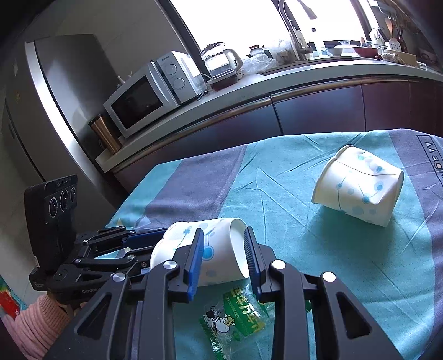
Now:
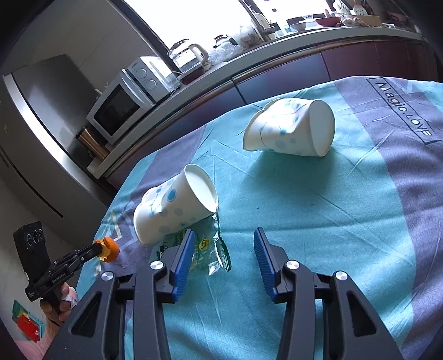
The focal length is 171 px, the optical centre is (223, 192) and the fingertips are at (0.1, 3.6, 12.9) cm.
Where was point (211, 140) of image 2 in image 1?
[256, 169]
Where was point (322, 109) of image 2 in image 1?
[401, 178]
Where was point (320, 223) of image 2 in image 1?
[377, 297]
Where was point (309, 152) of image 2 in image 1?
[379, 223]
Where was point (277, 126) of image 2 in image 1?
[358, 188]
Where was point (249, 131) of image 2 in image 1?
[322, 183]
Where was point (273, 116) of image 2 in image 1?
[349, 170]
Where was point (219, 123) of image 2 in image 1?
[264, 148]
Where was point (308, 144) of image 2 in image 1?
[384, 217]
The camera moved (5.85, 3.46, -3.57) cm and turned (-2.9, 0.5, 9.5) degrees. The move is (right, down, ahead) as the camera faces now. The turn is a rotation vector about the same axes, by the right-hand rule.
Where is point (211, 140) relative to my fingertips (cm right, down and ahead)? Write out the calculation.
Match in image 1: (256, 169)
Lens distortion: small
Corrected for the turn = (256, 169) rotated by (2.9, -0.5, -9.5) degrees = (250, 155)
Disparity in x = 250 − 211 = 39 px
Pixels from centre = 250 − 223 = 27 px
Depth = (focal length × move right − pixels from centre × move ahead) / disparity = (171 × 5.85 − 27 × (-3.57)) / 39 = (1000.35 − (-96.39)) / 39 = 1096.74 / 39 = 28.1 cm
Right of the camera ≈ -1.9 cm
Down from the camera ≈ -8.8 cm
Offset = (right, down, depth) − fingertips = (-1.9, -8.8, 28.1) − (0.1, 3.6, 12.9) = (-2.0, -12.4, 15.2) cm
Is that point where the fingertips would close? no
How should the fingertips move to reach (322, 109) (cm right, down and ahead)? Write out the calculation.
Match in image 1: (401, 178)
Lens distortion: too large to triangulate
Estimated depth ≈ 11.9 cm
Right of the camera ≈ 8.8 cm
Down from the camera ≈ -7.3 cm
Offset = (right, down, depth) − fingertips = (8.8, -7.3, 11.9) − (0.1, 3.6, 12.9) = (8.7, -10.9, -1.0) cm
Is that point where the fingertips would close? no
